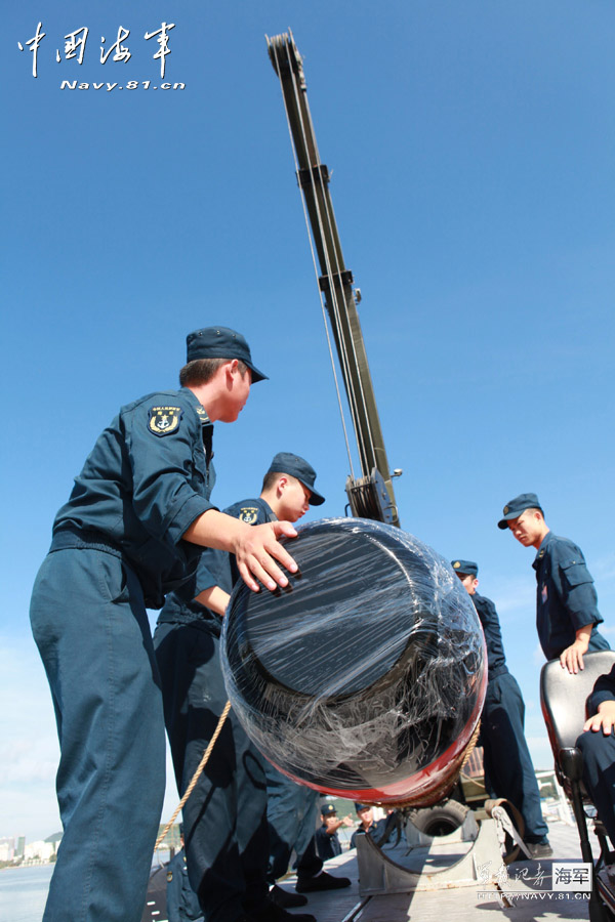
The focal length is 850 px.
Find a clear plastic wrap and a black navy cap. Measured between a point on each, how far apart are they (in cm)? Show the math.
Clear plastic wrap: pixel (360, 664), depth ≈ 148.4 cm
Black navy cap: pixel (220, 347), depth ≈ 228.1 cm
Offset in the image plane ≈ 73.1 cm
Depth offset = 228.1 - 148.4 = 79.7 cm
Distance = √(offset in the image plane² + depth offset²) = √(73.1² + 79.7²) = 108.1 cm
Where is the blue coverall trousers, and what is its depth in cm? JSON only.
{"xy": [509, 752], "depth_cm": 407.5}
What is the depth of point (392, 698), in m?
1.477
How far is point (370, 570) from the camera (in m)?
1.579
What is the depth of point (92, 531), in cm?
186.6
